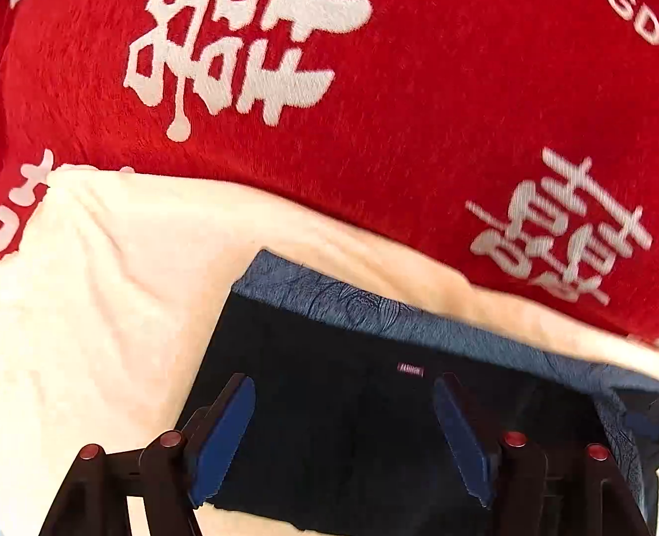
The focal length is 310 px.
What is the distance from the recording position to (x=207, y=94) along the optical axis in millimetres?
197

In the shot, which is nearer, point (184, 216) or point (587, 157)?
point (587, 157)

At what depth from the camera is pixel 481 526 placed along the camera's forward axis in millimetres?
154

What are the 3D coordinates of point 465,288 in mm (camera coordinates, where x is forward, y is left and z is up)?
(271, -129, -18)

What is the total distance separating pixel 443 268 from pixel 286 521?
0.828 ft

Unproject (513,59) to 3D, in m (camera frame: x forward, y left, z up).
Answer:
(0.141, -0.119, 0.144)

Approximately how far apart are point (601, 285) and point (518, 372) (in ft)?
0.434

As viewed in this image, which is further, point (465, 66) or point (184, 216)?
point (184, 216)

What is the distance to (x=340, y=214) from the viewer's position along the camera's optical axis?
274mm

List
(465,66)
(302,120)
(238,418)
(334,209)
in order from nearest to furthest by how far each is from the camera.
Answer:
(238,418) → (465,66) → (302,120) → (334,209)

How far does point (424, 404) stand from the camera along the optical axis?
207mm

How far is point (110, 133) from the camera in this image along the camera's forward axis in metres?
0.237

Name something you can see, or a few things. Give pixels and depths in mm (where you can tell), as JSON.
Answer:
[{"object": "cream cushion", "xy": [94, 305], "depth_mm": 202}, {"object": "blue-grey patterned band", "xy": [392, 310]}, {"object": "small label", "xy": [410, 370], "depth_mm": 212}, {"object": "pants", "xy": [342, 404], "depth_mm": 196}]

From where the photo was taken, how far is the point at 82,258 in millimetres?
219

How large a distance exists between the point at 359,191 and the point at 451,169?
7.8 centimetres

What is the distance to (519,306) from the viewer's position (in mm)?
263

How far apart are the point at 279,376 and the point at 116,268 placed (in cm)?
17.3

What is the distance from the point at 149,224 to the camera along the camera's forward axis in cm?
24.5
